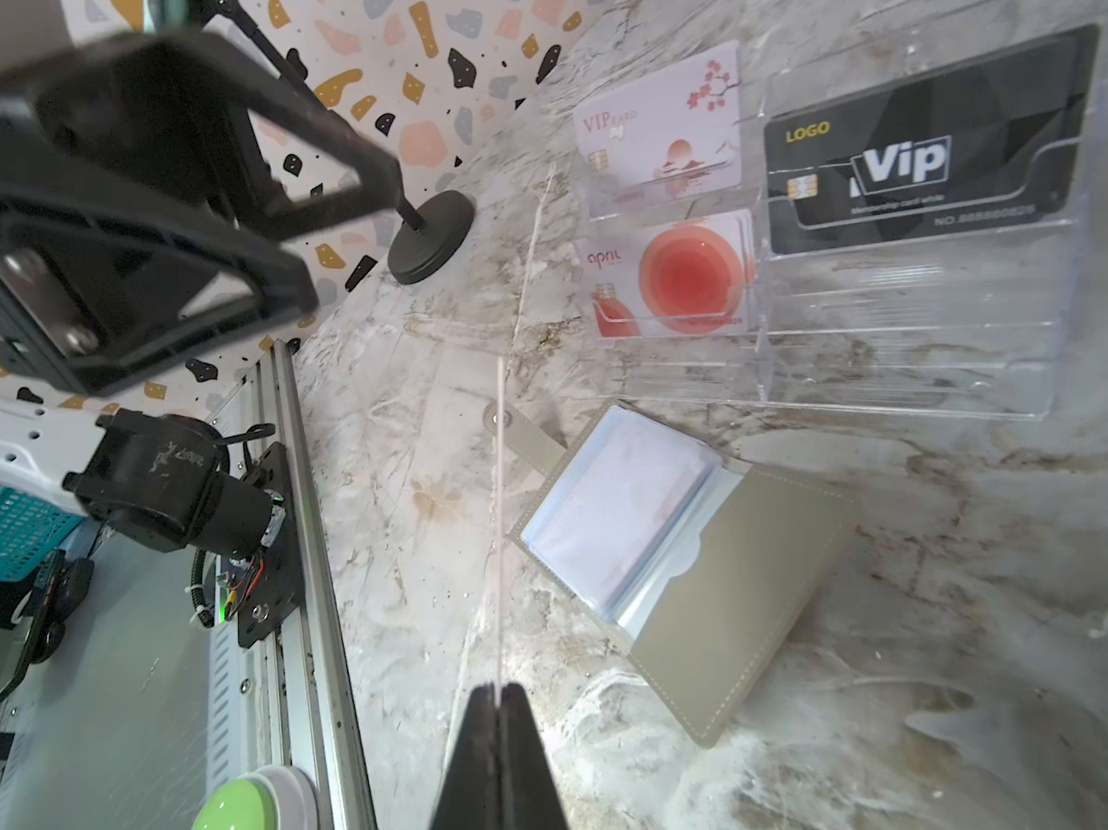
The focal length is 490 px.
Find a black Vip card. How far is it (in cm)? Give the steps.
Position in the image: (936, 153)
Endpoints: (917, 75), (962, 230)
Apparent size = sqrt((962 - 917)**2 + (230 - 75)**2) = 161 px
True size ~ 5.7 cm
Distance = focal length * true size / apparent size = 490 * 5.7 / 161 = 17.3 cm
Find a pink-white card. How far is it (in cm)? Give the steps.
Position in the image: (657, 129)
Endpoints: (578, 144), (739, 111)
Apparent size = sqrt((739 - 578)**2 + (144 - 111)**2) = 164 px
True size ~ 8.3 cm
Distance = focal length * true size / apparent size = 490 * 8.3 / 164 = 24.8 cm
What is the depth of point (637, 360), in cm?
31.6
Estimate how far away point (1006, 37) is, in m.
0.270
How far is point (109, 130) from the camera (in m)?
0.143
